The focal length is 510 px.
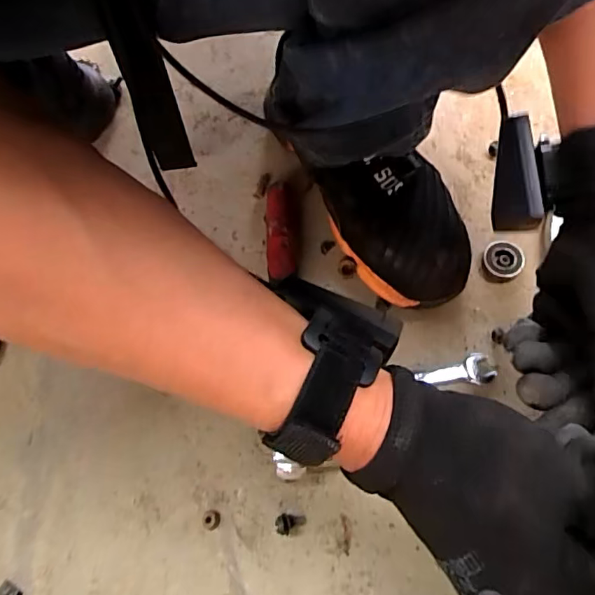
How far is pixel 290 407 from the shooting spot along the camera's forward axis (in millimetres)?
197

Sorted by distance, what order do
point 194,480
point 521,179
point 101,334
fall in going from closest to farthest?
point 101,334 < point 521,179 < point 194,480

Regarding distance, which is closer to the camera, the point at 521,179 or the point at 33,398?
the point at 521,179

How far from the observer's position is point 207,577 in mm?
373

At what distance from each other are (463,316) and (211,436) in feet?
0.751

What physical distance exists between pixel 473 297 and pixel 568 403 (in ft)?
0.473

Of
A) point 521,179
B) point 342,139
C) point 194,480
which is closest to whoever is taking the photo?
point 521,179

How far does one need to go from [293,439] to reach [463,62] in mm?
164

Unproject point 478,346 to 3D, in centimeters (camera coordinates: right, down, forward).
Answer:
(14.9, 4.0, 41.3)

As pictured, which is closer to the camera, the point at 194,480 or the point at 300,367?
the point at 300,367

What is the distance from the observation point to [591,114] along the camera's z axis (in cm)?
26.2

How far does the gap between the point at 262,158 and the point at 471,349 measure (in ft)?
0.876

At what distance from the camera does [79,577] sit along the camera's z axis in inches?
14.82

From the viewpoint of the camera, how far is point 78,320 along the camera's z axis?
18.1cm

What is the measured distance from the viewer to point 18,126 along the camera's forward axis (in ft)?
0.610

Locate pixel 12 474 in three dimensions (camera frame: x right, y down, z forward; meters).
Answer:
(-0.218, 0.135, 0.409)

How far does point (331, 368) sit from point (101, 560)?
0.284 m

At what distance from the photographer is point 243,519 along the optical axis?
38.5 centimetres

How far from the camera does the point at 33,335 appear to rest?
186 millimetres

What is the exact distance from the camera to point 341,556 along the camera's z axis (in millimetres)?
369

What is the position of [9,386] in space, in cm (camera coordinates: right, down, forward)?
(-23.8, 7.3, 43.8)

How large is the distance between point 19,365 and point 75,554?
15.9 centimetres

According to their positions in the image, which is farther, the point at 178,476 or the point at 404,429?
the point at 178,476
